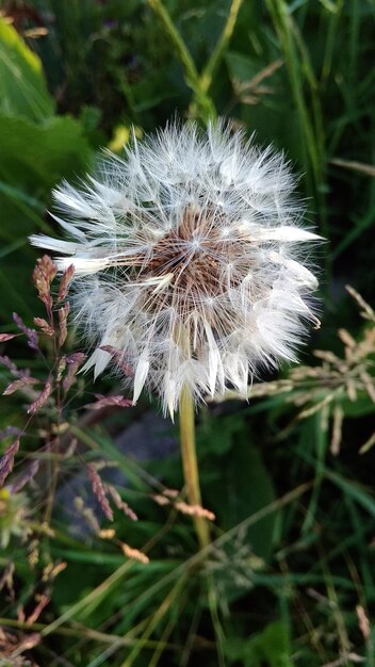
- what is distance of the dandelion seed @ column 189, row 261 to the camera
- In camera coordinates, the dandelion seed @ column 189, row 261 has a depth of 17.8 cm.
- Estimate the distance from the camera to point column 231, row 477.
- Point column 231, row 477 sits 27.1 cm from the camera.
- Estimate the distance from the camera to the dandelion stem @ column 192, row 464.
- Relative to the camera, the dandelion stem @ column 192, row 464 sits at a depth of 21.2 cm.
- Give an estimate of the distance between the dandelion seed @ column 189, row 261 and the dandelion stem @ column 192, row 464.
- distance from the dandelion seed @ column 189, row 261 to the dandelion stem @ column 192, row 464 is roughly 5.2 cm
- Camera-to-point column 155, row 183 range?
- The distance from the camera to point column 155, row 183 is 19.4 cm.
